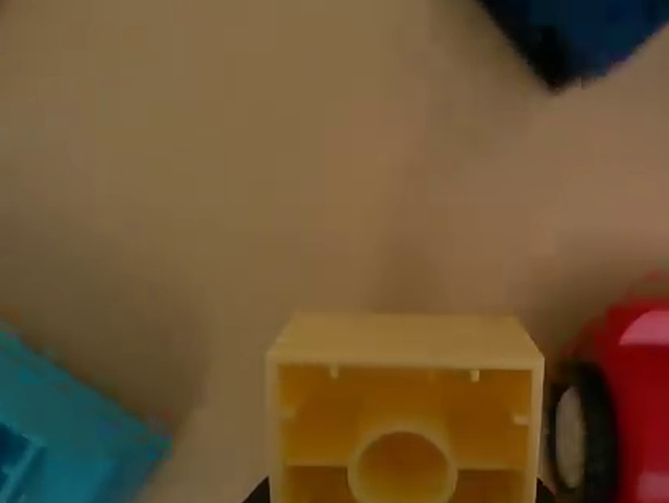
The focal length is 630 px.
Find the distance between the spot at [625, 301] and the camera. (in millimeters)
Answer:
112 mm
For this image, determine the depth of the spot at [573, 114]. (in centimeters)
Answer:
11.0 cm
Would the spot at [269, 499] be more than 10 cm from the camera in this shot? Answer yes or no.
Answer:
no
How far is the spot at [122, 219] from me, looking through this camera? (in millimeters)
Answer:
119 mm
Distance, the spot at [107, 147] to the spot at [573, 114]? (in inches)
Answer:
3.3 in
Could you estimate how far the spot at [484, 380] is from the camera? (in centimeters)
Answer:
7.4 cm
